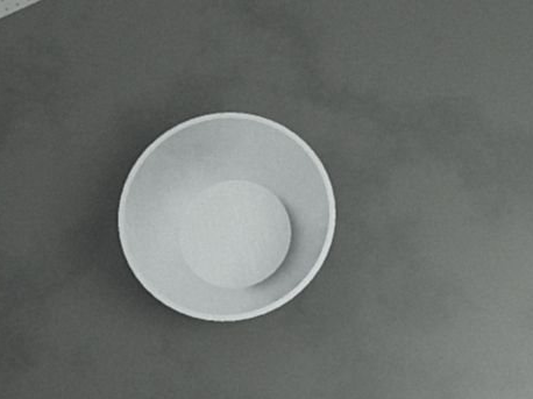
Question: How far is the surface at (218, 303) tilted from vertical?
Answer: 28 deg.

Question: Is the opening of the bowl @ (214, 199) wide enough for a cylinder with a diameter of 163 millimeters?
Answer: No.

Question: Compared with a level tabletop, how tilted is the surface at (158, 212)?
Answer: 62 deg.

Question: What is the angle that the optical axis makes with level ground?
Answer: 73 deg.

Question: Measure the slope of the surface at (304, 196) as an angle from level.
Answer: 62 deg.

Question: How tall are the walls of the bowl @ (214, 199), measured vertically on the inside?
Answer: 34 millimeters.

